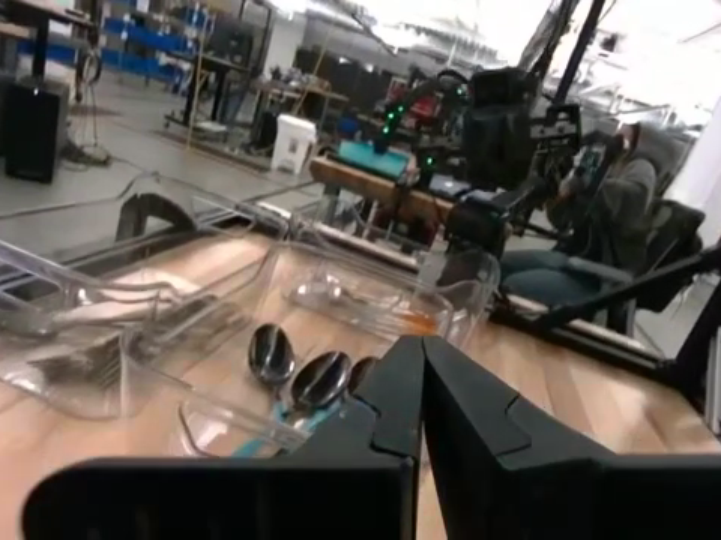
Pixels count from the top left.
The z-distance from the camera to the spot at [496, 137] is 513mm.
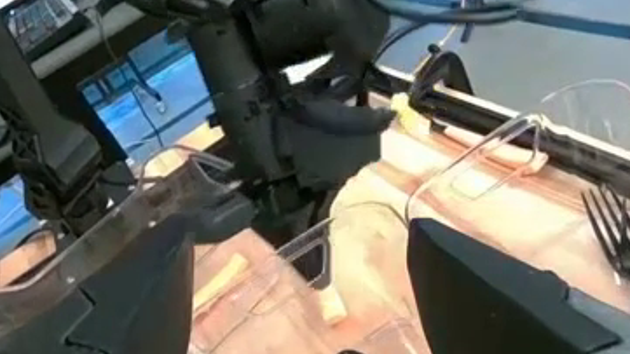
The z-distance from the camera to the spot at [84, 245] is 616mm.
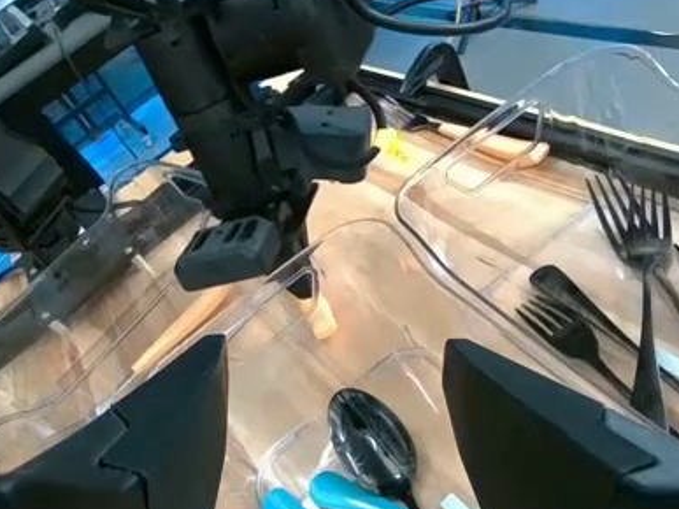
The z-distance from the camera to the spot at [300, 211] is 375mm.
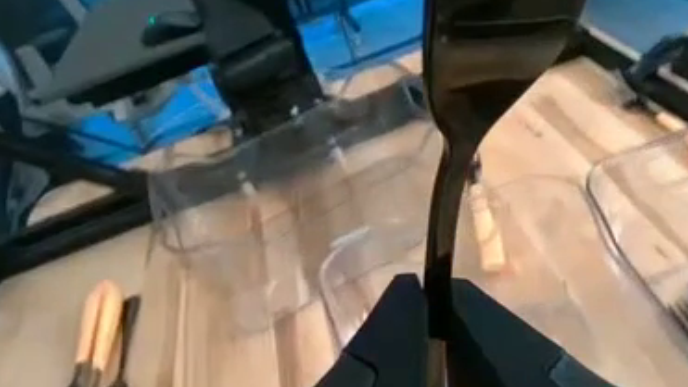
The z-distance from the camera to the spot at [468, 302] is 91mm.
